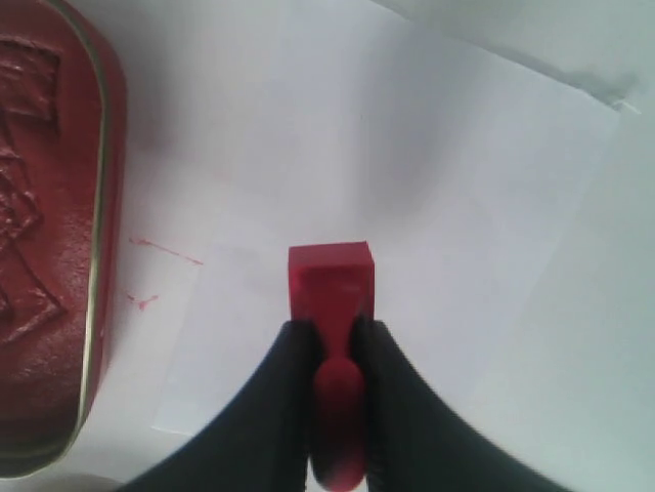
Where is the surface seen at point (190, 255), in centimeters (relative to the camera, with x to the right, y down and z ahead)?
(-4.1, 1.0, 15.3)

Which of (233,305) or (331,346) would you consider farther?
(233,305)

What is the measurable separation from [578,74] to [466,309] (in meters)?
0.080

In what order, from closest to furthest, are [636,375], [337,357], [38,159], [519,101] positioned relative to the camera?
1. [337,357]
2. [38,159]
3. [519,101]
4. [636,375]

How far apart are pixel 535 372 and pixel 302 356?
4.48 inches

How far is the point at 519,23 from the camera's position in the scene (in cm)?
14.5

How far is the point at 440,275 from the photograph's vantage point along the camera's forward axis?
163mm

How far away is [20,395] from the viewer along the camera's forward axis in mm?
149

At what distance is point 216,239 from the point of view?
0.152m

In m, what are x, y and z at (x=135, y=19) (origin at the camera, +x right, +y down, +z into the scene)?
(-0.050, -0.053, 0.133)

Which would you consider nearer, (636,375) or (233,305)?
(233,305)

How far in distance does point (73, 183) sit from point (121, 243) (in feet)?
0.081

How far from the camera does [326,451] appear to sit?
9.9 cm

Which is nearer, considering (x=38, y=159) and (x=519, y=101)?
(x=38, y=159)

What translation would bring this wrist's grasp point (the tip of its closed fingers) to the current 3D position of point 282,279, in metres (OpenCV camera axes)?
(-0.015, -0.014, 0.038)

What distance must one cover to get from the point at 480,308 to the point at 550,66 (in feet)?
0.255

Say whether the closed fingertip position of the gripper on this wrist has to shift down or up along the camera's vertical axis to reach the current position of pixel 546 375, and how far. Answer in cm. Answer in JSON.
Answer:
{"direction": "down", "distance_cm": 2.1}

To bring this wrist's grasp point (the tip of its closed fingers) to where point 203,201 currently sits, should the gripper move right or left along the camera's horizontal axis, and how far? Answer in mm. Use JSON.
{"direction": "left", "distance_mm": 38}

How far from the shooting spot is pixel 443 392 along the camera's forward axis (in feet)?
0.572

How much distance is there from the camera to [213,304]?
0.518 ft

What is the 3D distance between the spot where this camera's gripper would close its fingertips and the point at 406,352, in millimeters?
57

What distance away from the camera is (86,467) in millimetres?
169

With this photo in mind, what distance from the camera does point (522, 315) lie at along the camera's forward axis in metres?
0.170

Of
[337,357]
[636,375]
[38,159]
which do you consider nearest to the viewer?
[337,357]

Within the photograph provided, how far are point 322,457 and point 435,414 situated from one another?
3.2cm

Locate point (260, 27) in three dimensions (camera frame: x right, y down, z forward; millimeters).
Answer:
(-18, -53, 137)

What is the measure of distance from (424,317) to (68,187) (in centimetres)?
11.3
